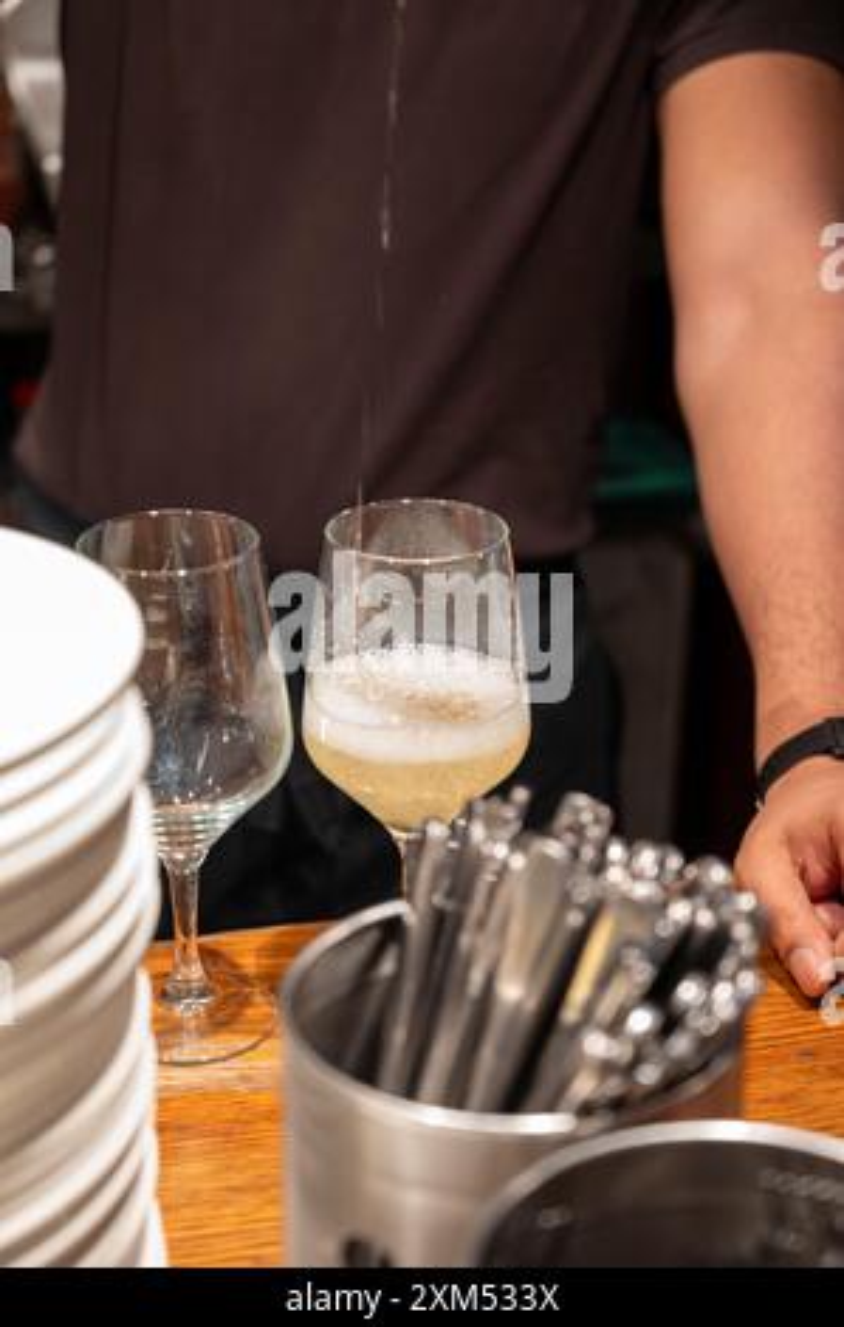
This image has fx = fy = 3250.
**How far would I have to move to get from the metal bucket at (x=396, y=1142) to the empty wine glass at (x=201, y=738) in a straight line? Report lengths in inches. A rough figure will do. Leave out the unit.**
17

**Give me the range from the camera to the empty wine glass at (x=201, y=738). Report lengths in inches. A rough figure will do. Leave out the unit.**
53

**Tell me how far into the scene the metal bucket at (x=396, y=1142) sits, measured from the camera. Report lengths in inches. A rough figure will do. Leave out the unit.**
37

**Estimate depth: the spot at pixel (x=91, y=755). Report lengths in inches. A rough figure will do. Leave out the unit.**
40

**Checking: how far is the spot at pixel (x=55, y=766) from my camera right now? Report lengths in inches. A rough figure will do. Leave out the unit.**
39

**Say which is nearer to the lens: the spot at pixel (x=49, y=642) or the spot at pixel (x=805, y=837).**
spot at pixel (x=49, y=642)

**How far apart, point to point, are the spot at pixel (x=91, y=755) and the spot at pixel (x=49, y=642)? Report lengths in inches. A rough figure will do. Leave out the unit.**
3

